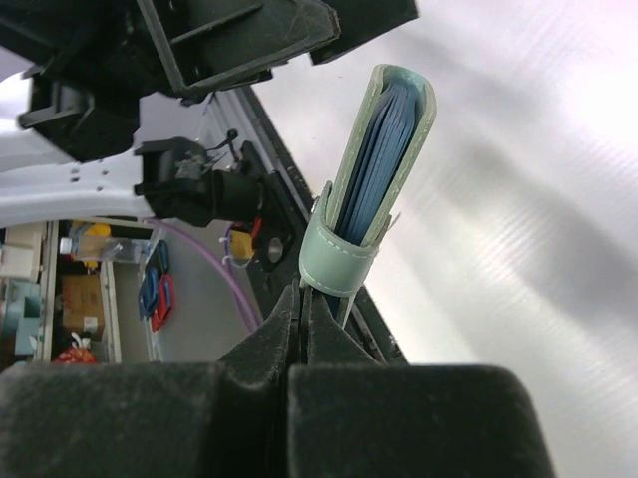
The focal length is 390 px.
The card holder at pixel (399, 119) is at a depth of 10.7 cm.
Comparing pixel (233, 279) and pixel (360, 342), the smaller distance from the camera belongs to pixel (360, 342).
Between pixel (591, 403) and pixel (87, 211), the nearer to the camera turns out to be pixel (591, 403).
Of the pair pixel (440, 133) and pixel (7, 315), the one farther out is pixel (7, 315).
Pixel (248, 300) has a depth from the camera of 51.9 cm.
The 3D distance between pixel (360, 342) and the card holder at pixel (399, 119) comes to 27.9 cm.
